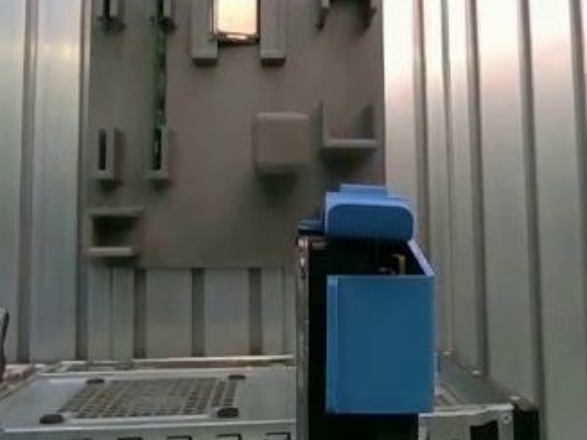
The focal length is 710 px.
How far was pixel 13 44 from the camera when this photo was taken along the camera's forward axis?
0.497 m

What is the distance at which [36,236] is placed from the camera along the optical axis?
494mm

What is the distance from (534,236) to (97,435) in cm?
32.8

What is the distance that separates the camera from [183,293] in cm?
49.5

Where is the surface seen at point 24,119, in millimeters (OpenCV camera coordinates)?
(-188, -71, 496)

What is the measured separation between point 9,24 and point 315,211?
25.3 cm

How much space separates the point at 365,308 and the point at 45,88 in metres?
0.427

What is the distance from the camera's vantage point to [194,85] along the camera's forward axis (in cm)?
49.2

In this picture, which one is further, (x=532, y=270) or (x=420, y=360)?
(x=532, y=270)

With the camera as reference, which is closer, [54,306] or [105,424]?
[105,424]

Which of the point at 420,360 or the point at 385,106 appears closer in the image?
the point at 420,360

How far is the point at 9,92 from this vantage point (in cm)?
49.6

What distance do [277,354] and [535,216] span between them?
0.208m

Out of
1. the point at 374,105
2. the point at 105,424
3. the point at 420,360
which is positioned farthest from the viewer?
the point at 374,105

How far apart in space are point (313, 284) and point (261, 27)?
38.0cm

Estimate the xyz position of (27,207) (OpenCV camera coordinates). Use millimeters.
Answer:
(-183, -9, 495)

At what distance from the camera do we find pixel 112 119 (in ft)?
1.604

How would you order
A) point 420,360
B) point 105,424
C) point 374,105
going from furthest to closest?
1. point 374,105
2. point 105,424
3. point 420,360

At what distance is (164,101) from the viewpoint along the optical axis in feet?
1.594

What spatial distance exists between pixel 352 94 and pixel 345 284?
383mm

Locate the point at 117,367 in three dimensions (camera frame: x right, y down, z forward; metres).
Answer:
(-0.111, 0.092, 0.459)

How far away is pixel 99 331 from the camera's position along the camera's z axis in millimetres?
493

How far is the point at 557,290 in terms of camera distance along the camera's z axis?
0.506 meters
